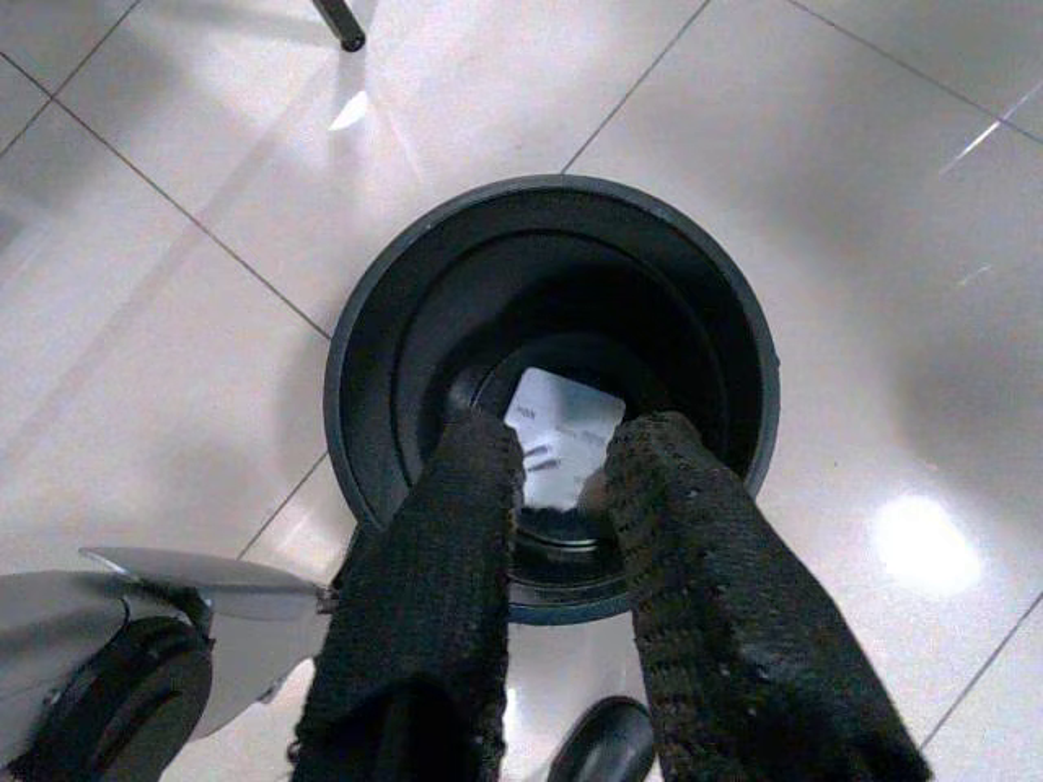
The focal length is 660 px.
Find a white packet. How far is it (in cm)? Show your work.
Location: (564, 427)
Edges: (526, 506), (578, 381)
Apparent size = √((578 - 526)² + (506 - 381)²) = 135 px
True size ≈ 12.0 cm
Depth = focal length · true size / apparent size = 660 · 12.0 / 135 = 58.7 cm
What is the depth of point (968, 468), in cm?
56.8
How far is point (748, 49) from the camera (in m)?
0.660
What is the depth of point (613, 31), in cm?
68.3
